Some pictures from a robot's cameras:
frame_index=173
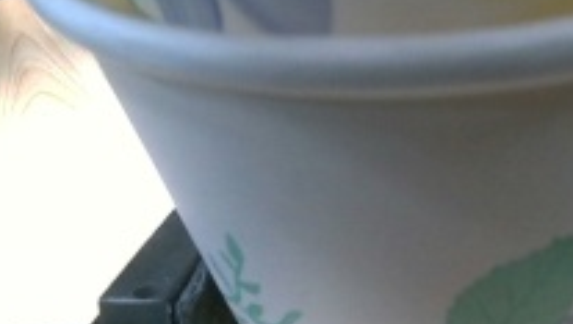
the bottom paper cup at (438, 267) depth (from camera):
4.7 cm.
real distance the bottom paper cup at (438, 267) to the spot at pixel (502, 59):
1.9 cm.
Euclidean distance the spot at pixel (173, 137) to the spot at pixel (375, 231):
1.7 cm.
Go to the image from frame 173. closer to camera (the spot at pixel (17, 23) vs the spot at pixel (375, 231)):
The spot at pixel (375, 231).
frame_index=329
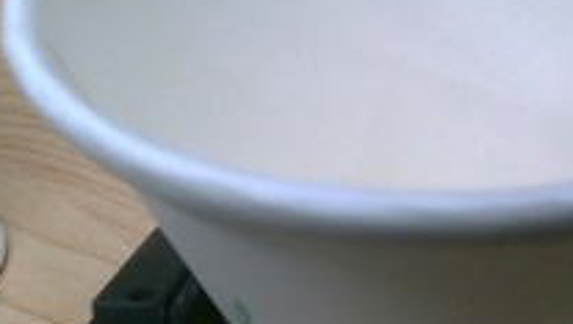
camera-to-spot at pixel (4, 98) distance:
18.2 cm.
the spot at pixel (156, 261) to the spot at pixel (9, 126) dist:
11.3 cm.
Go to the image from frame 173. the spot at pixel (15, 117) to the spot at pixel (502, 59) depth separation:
26.6 cm.
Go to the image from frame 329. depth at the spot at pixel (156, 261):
7.9 cm.
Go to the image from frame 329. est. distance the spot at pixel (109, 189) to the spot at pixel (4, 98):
5.3 cm.
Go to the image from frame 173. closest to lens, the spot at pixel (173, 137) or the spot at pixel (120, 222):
The spot at pixel (173, 137).
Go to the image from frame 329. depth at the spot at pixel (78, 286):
13.6 cm.
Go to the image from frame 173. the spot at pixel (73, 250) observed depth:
22.2 cm.
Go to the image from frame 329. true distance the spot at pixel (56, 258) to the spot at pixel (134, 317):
8.1 cm.
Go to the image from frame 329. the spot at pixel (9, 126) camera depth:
17.4 cm.
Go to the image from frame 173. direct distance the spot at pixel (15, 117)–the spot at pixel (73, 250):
10.6 cm.
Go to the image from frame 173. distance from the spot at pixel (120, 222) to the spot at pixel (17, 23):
21.4 cm.
